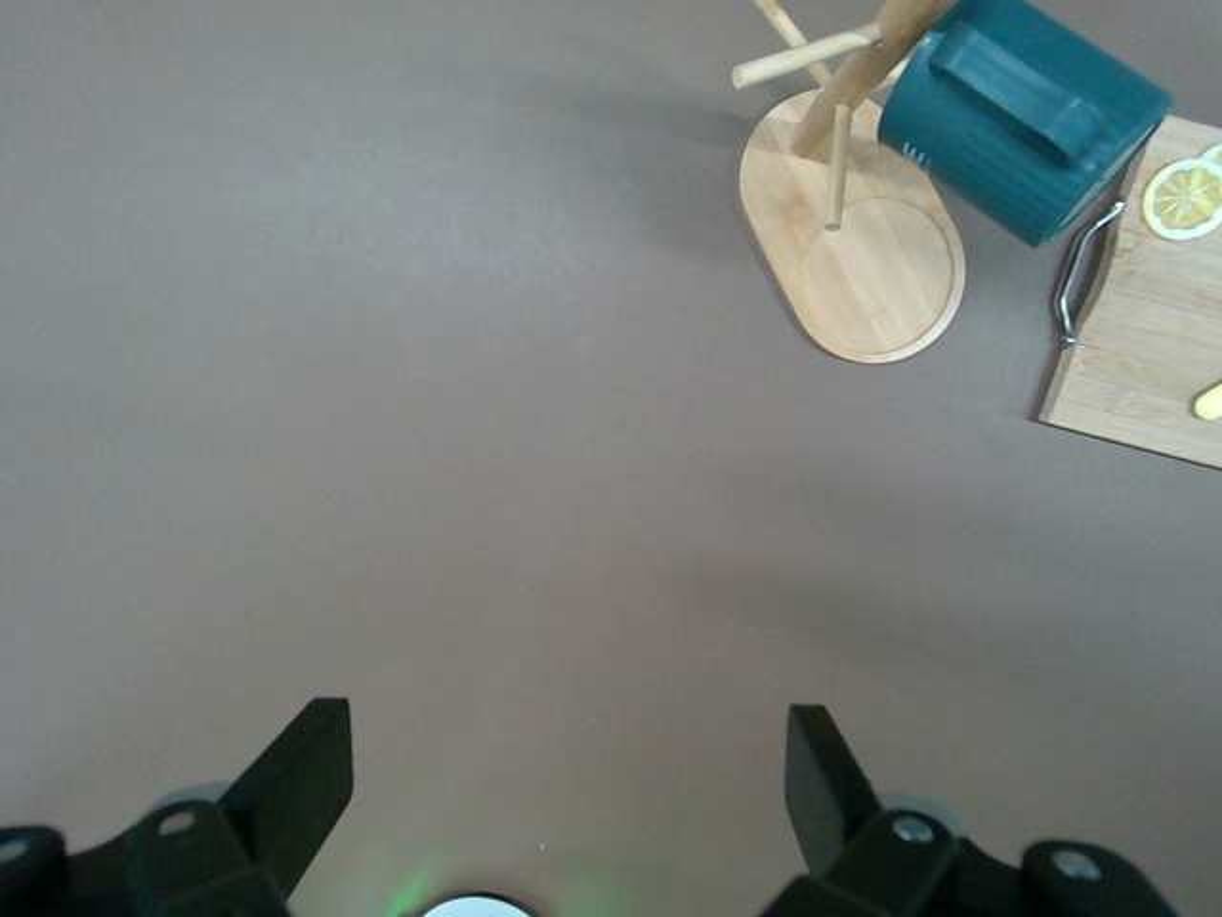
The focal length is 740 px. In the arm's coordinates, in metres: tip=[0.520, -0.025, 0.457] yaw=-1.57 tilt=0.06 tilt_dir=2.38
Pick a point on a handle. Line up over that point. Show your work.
Handle: at (969, 56)
Spot straight below the gripper: (629, 466)
Offset right in the image: about 0.156 m
Offset up in the image: about 0.211 m
Image right, in the arm's axes = (cos(yaw), sin(yaw)) = (cos(-1.57), sin(-1.57)) = (0.001, -1.000)
Image up, in the arm's axes = (-sin(yaw), cos(yaw)) = (1.000, 0.001)
Move = offset right * image right + offset up * image up = 0.156 * (0.001, -1.000) + 0.211 * (1.000, 0.001) = (0.211, -0.156) m
Target = tip + move = (0.520, -0.025) + (0.211, -0.156) = (0.731, -0.181) m
Distance to move = sqrt(0.211^2 + (-0.156)^2) = 0.262 m
Lined up to begin with (within 0.02 m)? 0.262 >= 0.02, so no
